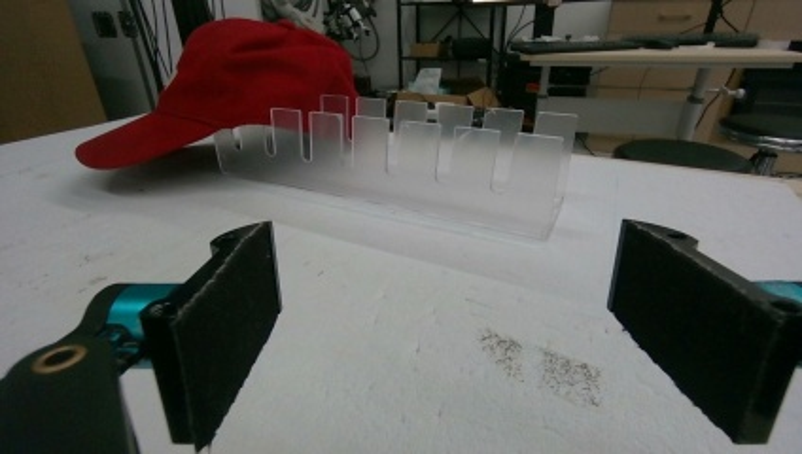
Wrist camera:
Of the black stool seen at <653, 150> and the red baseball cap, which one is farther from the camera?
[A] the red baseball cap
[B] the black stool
B
